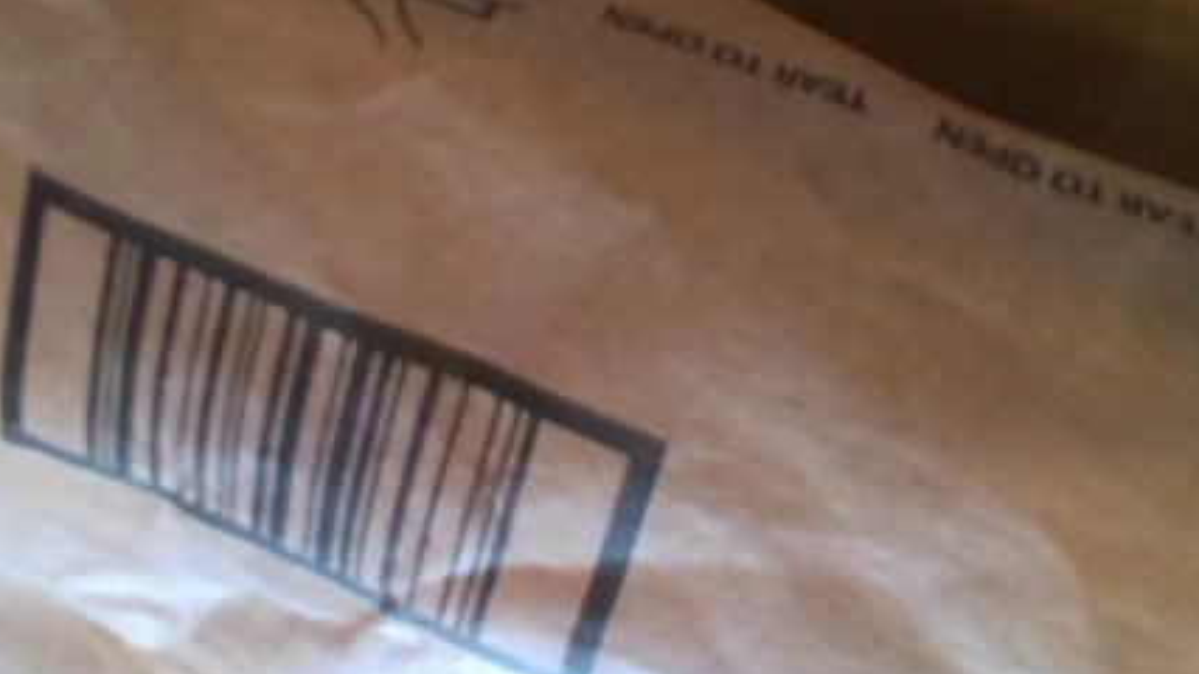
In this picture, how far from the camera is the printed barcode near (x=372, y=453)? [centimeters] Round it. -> 18
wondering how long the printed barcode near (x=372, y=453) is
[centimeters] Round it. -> 8
